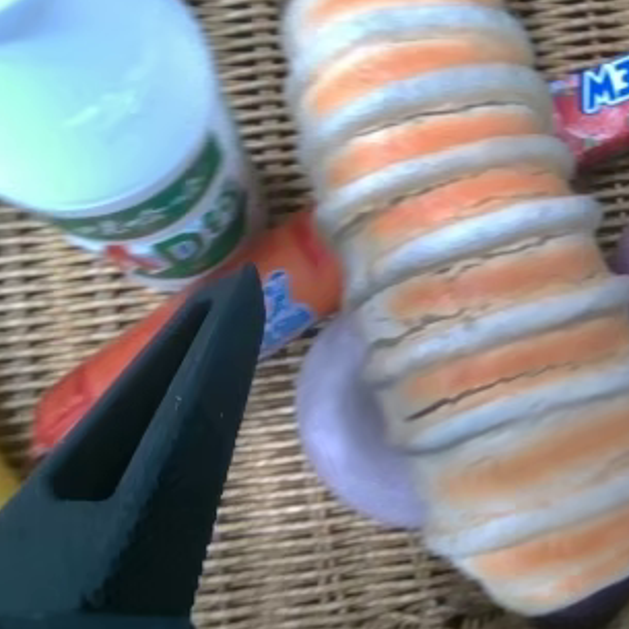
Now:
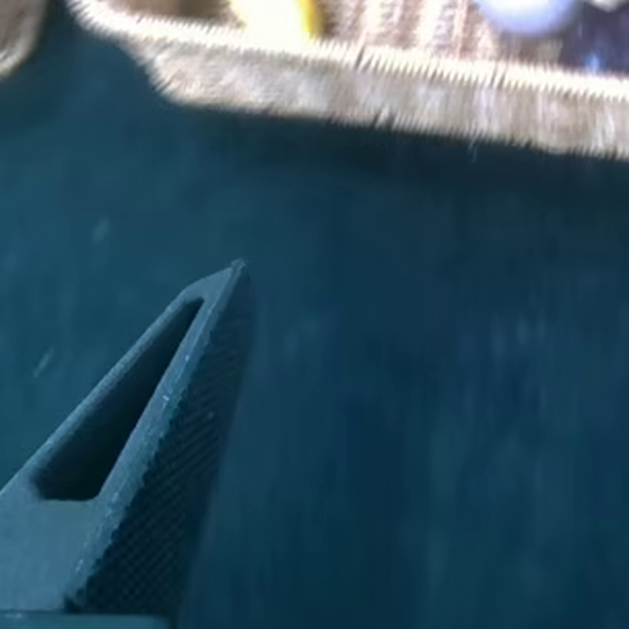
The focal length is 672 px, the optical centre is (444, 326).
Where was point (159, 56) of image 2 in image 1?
out of view
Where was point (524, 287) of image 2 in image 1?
out of view
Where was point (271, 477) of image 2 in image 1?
out of view
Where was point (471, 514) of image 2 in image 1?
out of view
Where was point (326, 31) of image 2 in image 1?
hidden
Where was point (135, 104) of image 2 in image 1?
out of view
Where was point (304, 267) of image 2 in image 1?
out of view
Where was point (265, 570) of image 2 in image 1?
out of view
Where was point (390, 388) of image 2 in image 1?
out of view
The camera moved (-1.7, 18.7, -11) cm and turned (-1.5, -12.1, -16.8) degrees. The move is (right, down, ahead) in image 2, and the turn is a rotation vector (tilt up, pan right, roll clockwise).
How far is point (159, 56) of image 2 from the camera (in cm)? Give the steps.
In image 1: out of view, so can't triangulate
Depth by eye ≈ 29.8 cm
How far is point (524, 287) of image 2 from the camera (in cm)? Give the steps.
In image 1: out of view, so can't triangulate
Depth by eye ≈ 31.0 cm
